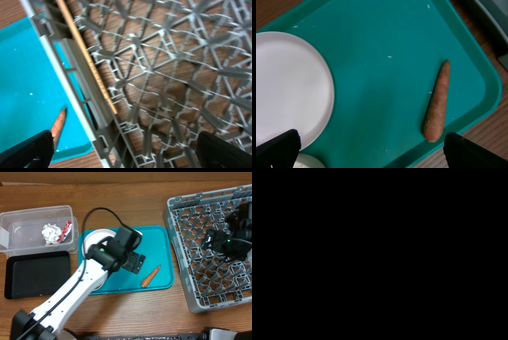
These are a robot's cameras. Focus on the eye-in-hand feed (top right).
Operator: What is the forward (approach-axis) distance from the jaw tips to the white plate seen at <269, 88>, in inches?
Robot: 5.6 inches
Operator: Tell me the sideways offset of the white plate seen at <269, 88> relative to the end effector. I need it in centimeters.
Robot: 16.4 centimeters to the left
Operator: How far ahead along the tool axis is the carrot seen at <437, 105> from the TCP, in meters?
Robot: 0.115 meters
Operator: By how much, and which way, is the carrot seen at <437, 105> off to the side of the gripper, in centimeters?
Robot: 9.6 centimeters to the right
